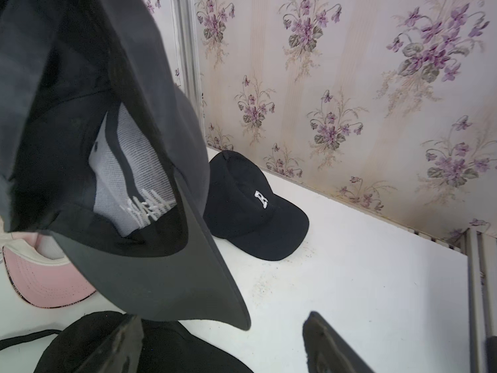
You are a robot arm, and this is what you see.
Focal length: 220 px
Aligning the TCP with the white letter @ [263, 200] requires a shift to the right.
The white letter @ [263, 200] sits 17.5 inches from the camera.
